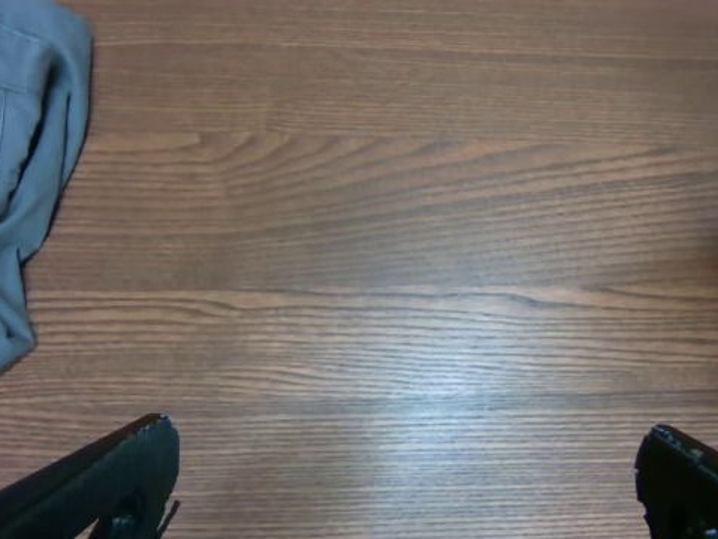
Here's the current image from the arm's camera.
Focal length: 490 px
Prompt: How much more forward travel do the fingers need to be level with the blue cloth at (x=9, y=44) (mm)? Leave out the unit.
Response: 262

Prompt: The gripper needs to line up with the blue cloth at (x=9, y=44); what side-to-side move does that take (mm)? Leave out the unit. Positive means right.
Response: -252

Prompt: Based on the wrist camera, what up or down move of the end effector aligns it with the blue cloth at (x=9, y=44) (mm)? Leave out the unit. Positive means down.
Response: -67

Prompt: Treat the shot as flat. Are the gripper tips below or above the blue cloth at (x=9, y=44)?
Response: below

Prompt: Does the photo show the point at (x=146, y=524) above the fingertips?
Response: no

